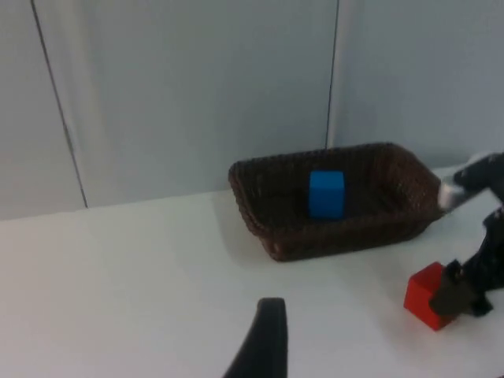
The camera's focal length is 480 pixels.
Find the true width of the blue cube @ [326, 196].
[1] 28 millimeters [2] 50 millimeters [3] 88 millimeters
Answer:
2
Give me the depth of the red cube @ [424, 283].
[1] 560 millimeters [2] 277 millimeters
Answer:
1
